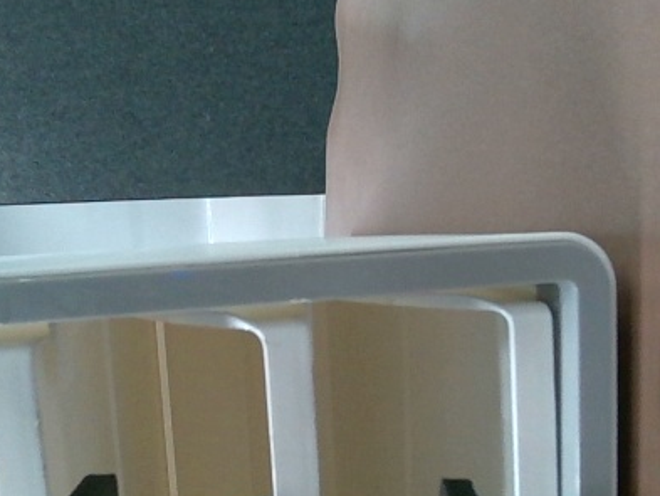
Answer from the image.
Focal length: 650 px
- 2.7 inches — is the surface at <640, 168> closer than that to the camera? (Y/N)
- N
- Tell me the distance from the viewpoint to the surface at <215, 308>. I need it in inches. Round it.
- 6 inches
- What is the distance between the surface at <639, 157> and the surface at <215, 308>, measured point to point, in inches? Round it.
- 5 inches
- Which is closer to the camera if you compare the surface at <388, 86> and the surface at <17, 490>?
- the surface at <17, 490>
